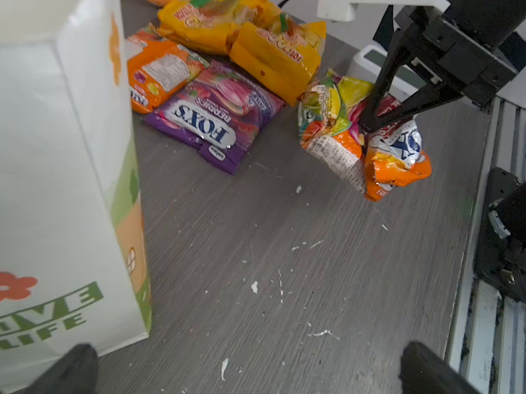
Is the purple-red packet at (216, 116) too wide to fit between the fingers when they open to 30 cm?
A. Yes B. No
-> B. No
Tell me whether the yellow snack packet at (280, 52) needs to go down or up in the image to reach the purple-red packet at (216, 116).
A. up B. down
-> B. down
